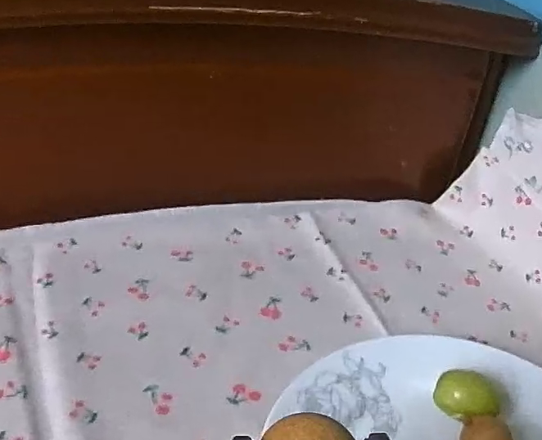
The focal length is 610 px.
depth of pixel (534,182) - 420 millimetres
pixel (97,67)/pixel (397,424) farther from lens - pixel (97,67)
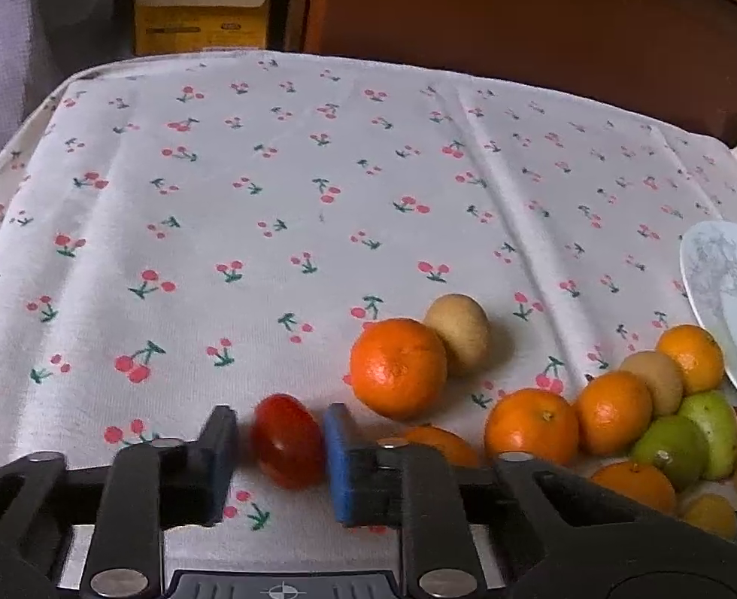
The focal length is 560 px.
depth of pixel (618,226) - 307 millimetres
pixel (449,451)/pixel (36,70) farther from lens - pixel (36,70)
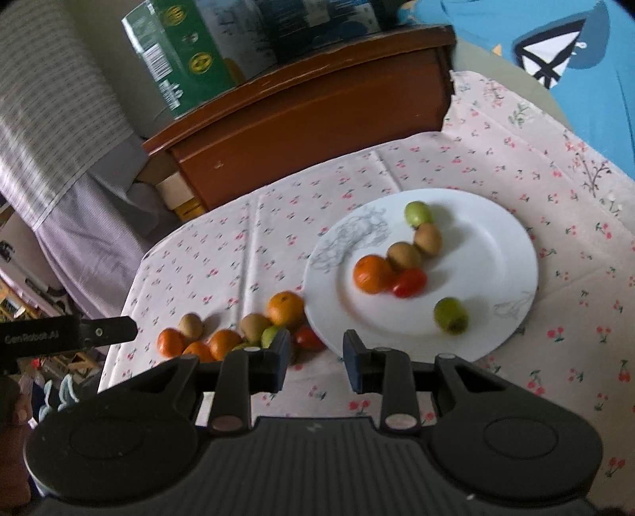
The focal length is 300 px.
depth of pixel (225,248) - 393 millimetres
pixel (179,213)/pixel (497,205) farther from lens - pixel (179,213)
